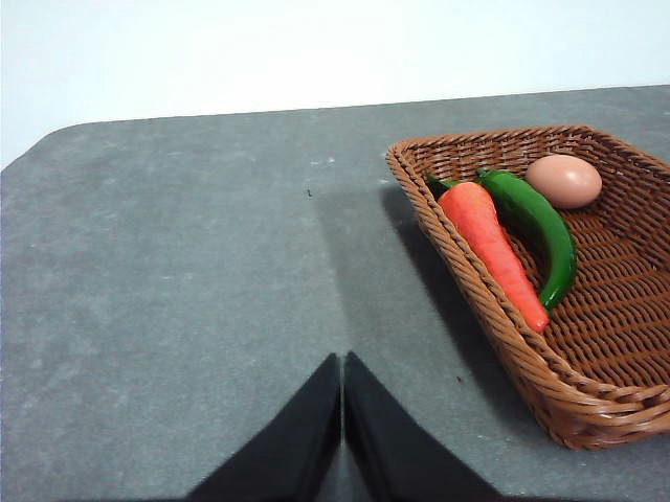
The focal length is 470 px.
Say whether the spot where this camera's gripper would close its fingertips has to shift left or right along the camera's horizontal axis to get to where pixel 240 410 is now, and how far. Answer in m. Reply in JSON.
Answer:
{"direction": "left", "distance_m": 0.057}

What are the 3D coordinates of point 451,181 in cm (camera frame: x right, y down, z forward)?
(9.5, -6.2, 41.6)

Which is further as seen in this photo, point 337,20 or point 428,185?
point 337,20

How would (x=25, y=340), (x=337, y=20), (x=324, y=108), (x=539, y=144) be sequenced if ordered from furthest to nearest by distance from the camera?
(x=324, y=108) → (x=337, y=20) → (x=539, y=144) → (x=25, y=340)

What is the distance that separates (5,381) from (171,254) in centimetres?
14.7

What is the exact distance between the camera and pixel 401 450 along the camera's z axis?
77 millimetres

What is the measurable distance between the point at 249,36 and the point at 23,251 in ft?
1.403

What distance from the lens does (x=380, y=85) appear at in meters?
0.733

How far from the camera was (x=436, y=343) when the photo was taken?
298 mm

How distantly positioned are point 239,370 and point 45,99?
2.020 feet

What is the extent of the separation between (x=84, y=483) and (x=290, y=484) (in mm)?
211

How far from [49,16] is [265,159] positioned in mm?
366

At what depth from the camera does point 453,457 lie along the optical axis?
0.247 ft

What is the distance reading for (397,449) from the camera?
3.03 inches

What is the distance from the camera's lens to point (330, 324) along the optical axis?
316 millimetres

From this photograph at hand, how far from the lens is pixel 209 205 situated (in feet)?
1.542

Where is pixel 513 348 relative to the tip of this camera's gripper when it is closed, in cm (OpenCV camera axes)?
(7.3, 1.3, 8.3)

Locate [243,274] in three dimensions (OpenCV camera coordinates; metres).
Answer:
(-0.077, 0.018, 0.370)

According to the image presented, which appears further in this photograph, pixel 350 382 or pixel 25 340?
pixel 25 340

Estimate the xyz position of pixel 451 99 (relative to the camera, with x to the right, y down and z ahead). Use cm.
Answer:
(17.1, -23.9, 74.9)

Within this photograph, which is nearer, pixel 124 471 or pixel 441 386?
pixel 124 471

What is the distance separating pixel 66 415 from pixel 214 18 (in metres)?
0.572

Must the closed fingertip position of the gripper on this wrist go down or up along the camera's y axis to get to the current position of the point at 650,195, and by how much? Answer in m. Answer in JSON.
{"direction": "up", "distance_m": 0.072}

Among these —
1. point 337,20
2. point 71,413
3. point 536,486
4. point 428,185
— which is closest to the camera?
point 536,486

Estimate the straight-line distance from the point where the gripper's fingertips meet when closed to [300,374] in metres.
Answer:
0.165

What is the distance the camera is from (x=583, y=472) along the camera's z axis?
0.224 m

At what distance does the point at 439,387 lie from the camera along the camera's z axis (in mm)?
269
